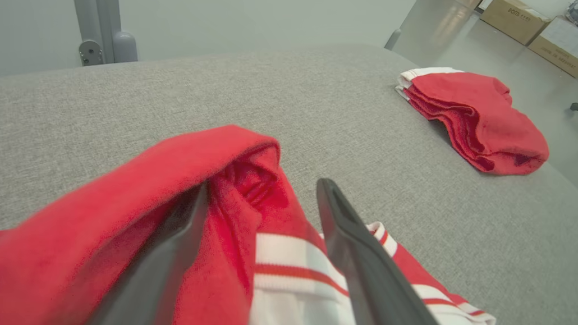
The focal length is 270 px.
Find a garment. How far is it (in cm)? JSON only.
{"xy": [458, 98], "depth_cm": 29.2}
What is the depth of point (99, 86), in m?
0.220
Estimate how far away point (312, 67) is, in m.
0.333
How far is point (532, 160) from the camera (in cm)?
29.9
